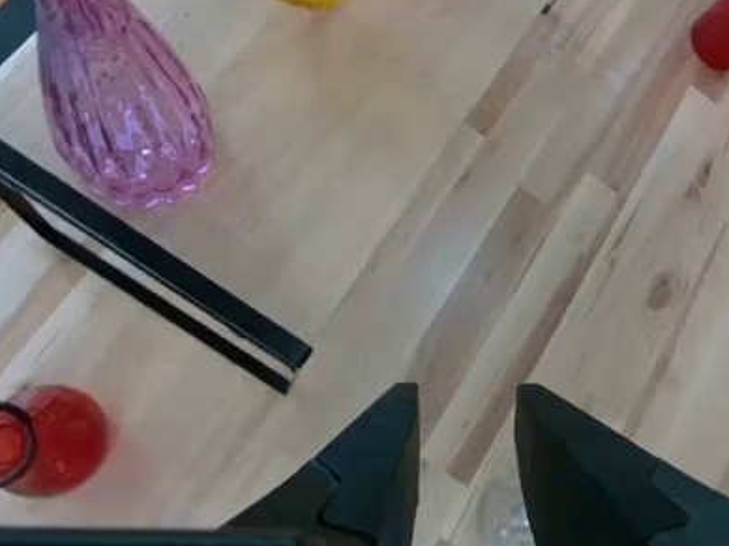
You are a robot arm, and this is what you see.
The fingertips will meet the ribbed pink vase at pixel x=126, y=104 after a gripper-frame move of 125 millimeters to the left, 49 millimeters up and 151 millimeters forward.
